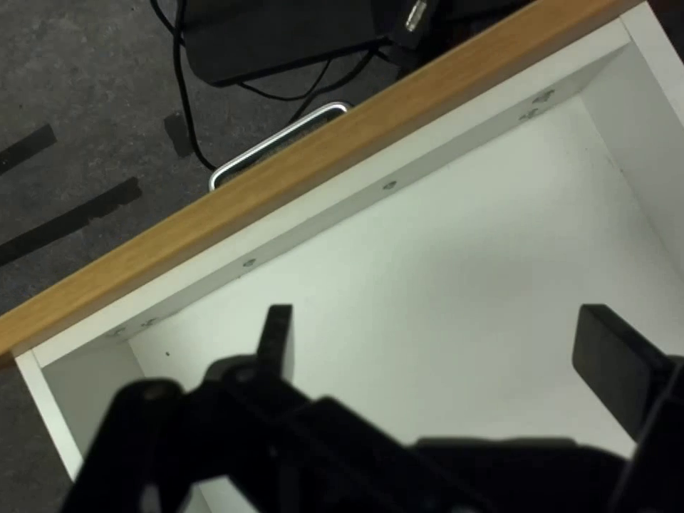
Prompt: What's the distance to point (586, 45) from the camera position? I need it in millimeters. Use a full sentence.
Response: The range from the camera to point (586, 45) is 244 mm.

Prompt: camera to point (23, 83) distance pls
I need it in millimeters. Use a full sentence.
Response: Seen from the camera, point (23, 83) lies at a depth of 1254 mm.

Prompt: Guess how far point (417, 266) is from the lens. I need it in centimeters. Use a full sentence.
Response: Relative to the camera, point (417, 266) sits at a depth of 35.1 cm.

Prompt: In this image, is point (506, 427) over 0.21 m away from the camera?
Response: Yes

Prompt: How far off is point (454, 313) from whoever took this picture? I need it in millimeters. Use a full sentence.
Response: The z-distance from the camera to point (454, 313) is 350 mm.

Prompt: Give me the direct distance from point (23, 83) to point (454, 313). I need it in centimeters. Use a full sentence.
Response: Between point (23, 83) and point (454, 313), the distance is 132.2 cm.

